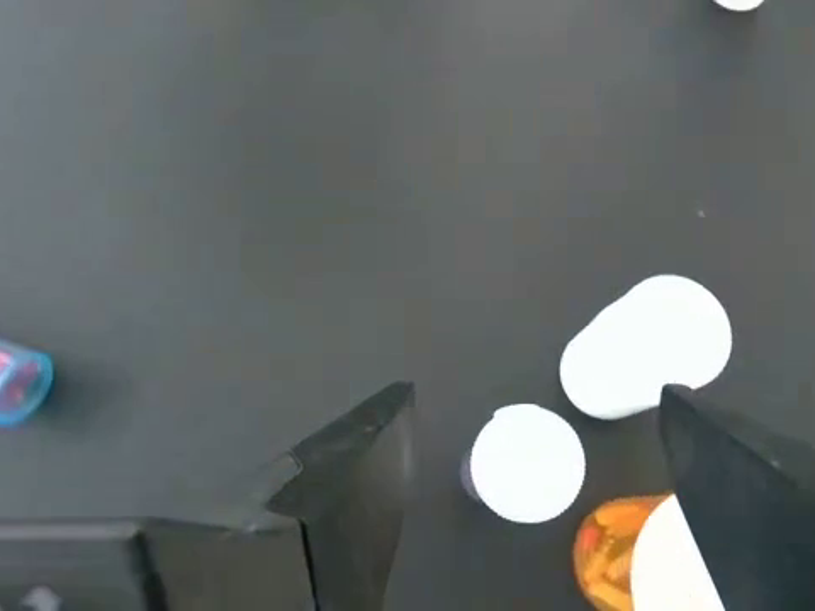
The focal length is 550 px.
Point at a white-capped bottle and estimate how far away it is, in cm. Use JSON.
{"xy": [527, 462], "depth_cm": 12.9}
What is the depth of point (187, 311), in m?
0.189
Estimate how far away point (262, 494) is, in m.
0.063
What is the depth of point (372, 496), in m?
0.078
